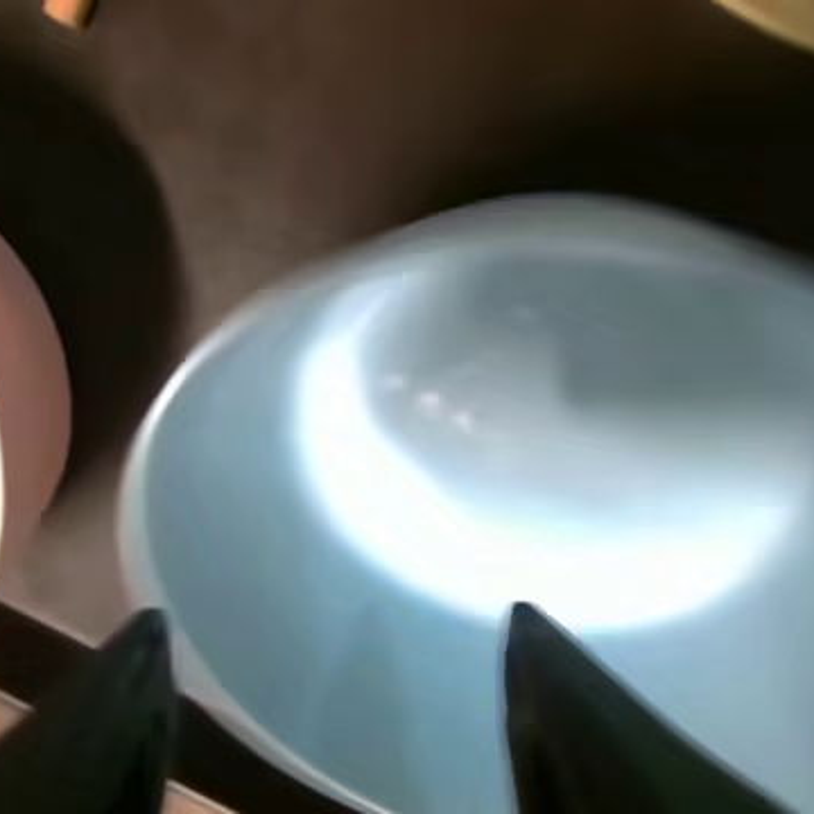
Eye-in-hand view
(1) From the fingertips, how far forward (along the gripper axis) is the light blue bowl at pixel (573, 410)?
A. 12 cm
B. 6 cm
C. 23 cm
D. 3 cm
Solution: B
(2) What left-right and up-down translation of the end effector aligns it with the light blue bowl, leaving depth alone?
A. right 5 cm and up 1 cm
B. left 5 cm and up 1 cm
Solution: A
